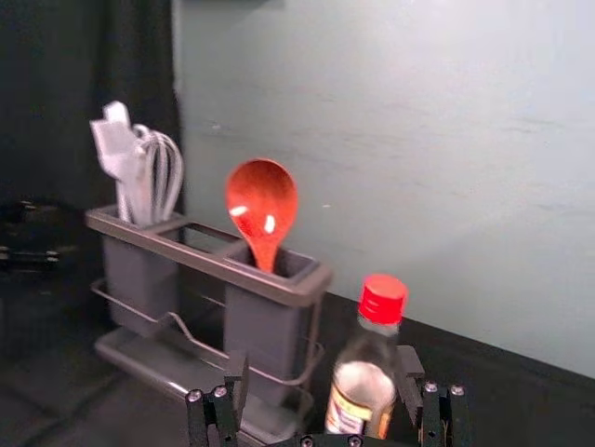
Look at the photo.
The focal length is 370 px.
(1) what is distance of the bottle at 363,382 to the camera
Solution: Close to 25.7 centimetres.
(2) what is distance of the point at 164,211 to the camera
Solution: Close to 34.6 centimetres.
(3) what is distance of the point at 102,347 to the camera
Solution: Close to 38.0 centimetres.
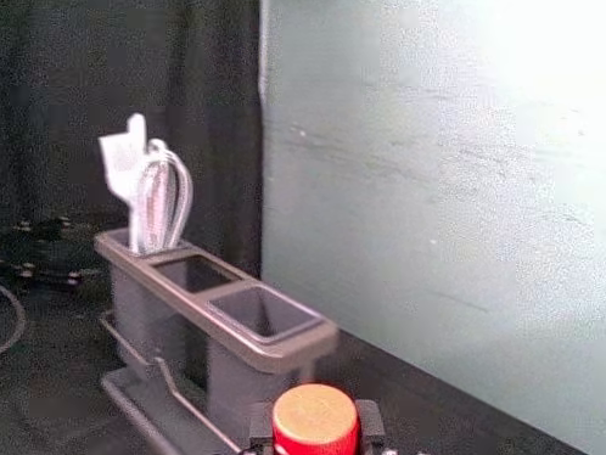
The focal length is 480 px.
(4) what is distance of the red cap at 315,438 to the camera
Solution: Close to 13.1 centimetres.
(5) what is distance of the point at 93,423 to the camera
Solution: Close to 41.2 centimetres.
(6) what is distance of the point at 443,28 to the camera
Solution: Close to 75.7 centimetres.
